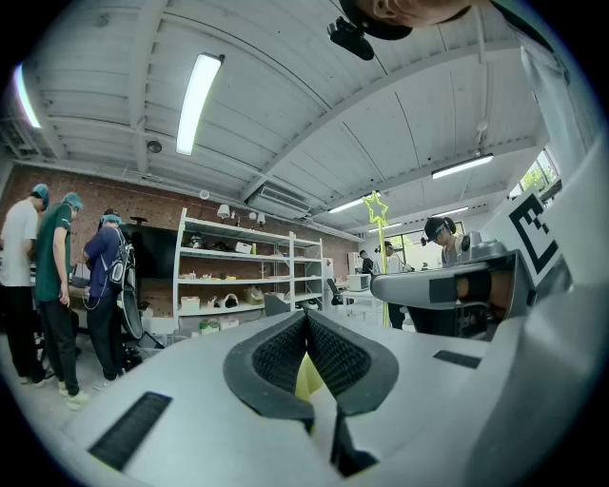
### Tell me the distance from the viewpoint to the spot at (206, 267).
7.9 feet

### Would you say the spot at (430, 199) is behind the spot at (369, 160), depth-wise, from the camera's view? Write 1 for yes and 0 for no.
1

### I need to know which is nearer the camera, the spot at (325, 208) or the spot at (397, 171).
the spot at (397, 171)

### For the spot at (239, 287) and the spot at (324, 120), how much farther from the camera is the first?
4.5 feet

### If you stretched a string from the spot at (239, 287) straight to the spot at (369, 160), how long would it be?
11.8 feet

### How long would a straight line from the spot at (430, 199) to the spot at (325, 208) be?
11.2 feet

